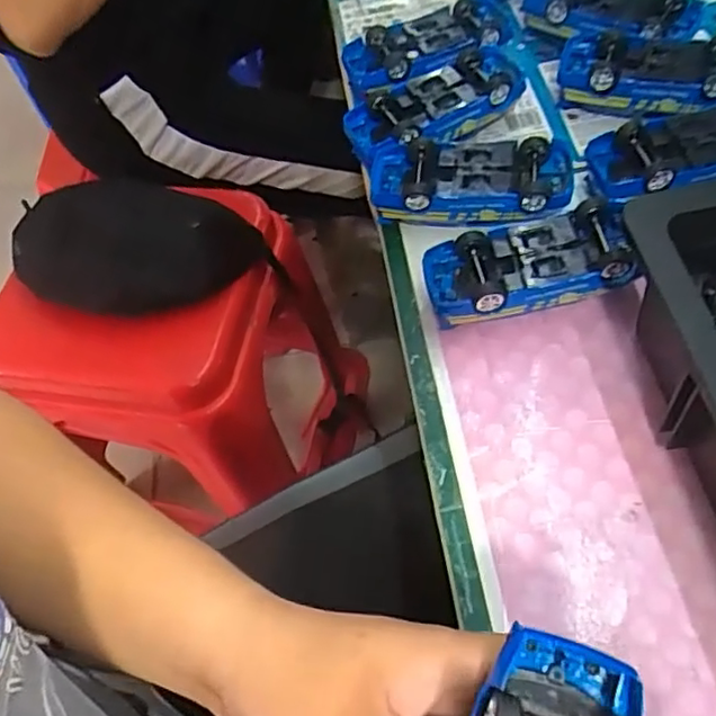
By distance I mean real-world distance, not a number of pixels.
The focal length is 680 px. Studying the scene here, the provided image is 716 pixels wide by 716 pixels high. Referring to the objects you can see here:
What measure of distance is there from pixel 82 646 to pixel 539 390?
27.7cm

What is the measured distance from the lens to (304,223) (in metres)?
1.352

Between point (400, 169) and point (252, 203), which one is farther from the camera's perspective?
point (252, 203)

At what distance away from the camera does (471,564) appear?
0.357m

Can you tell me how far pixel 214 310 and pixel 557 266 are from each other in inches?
16.08

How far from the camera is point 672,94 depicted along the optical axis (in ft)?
1.648

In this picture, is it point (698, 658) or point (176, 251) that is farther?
point (176, 251)

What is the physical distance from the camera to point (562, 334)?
42.5 cm

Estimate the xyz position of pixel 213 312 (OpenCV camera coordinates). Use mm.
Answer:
(-152, -48, 713)

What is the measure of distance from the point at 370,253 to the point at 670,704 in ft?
3.482

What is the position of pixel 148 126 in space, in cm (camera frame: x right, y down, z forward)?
(-27.5, -30.3, 88.9)

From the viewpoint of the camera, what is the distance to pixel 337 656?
0.816 feet

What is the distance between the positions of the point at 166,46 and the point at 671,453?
39.48 inches

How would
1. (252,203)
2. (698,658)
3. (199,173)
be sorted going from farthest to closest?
(199,173), (252,203), (698,658)

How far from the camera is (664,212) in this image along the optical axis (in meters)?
0.349

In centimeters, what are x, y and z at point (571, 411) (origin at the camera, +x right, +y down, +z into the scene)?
(12.5, 3.1, 39.6)

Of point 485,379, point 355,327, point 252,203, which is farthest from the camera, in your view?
point 355,327

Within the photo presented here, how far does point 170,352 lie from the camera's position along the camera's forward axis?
2.255 ft

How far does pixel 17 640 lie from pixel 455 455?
0.236m

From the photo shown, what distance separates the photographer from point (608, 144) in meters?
0.480

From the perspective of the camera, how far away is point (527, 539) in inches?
14.11

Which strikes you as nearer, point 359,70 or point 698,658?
point 698,658

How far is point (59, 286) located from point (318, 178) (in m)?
0.384
